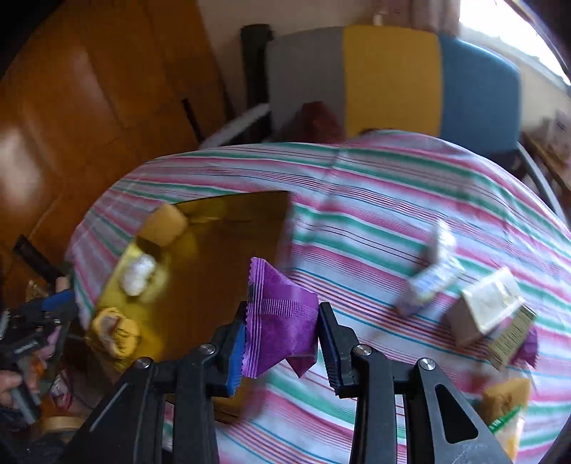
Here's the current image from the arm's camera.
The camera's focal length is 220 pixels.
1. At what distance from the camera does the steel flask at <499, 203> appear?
This photo doesn't show any steel flask.
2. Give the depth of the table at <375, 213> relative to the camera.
I'd estimate 305 mm.
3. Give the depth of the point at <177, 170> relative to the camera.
It's roughly 562 mm from the lens.
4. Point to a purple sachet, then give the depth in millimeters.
<281, 317>, 97 mm
